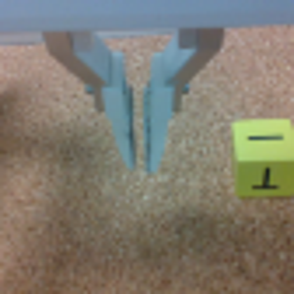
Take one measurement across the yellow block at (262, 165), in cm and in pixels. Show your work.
Real span: about 4.3 cm
Edge pixels: (262, 120), (262, 194)
Apparent span = 194 - 120 = 74 px
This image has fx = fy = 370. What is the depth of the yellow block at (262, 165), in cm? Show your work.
Distance = focal length * real span / apparent span = 370 * 4.3 / 74 = 21.5 cm
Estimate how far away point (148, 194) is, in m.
0.235
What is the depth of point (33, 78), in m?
0.337
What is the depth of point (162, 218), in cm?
22.1
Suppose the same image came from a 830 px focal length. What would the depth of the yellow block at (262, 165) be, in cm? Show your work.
Distance = focal length * real span / apparent span = 830 * 4.3 / 74 = 48.2 cm
